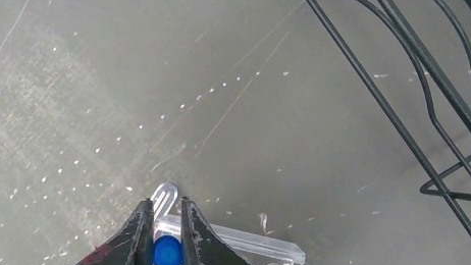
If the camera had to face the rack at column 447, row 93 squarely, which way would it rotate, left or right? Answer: right
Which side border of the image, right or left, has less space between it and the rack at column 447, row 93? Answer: right
